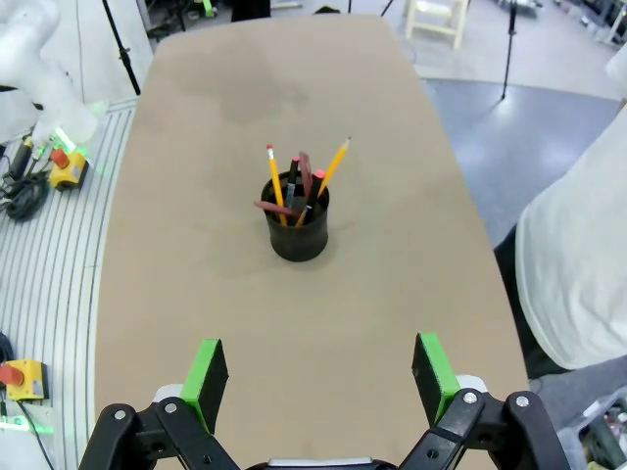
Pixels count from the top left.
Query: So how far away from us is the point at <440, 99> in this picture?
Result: 203.6 cm
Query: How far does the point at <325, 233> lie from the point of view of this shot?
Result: 47.8 cm
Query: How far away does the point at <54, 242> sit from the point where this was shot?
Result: 66.3 cm
